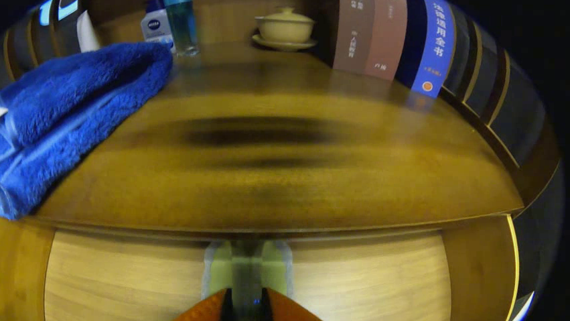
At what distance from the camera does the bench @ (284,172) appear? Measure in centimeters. 10.3 centimeters or so.
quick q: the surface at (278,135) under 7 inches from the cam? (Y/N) Y.
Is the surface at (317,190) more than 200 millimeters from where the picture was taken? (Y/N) N.
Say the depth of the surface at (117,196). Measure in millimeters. Close to 84 millimeters.
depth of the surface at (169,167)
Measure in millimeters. Depth: 100 millimeters.
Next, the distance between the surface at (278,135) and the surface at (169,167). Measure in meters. My estimate is 0.063 meters.
